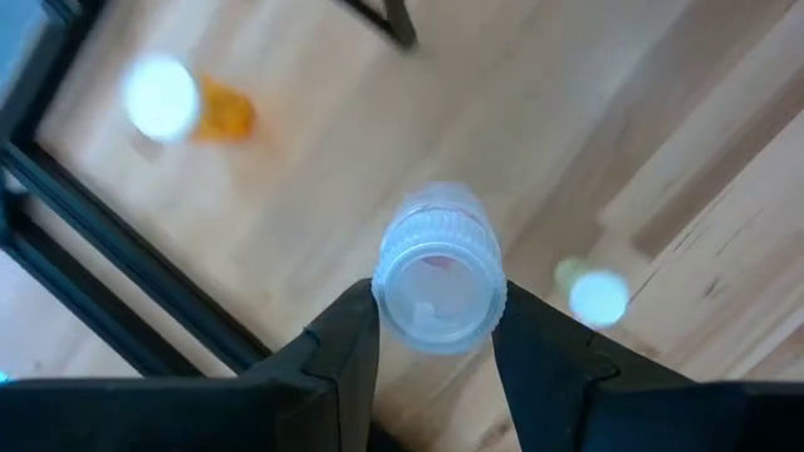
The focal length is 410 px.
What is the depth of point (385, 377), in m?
0.312
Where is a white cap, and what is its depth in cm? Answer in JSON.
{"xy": [160, 88], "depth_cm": 23.2}
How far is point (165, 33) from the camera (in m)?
0.304
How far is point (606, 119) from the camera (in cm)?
26.5
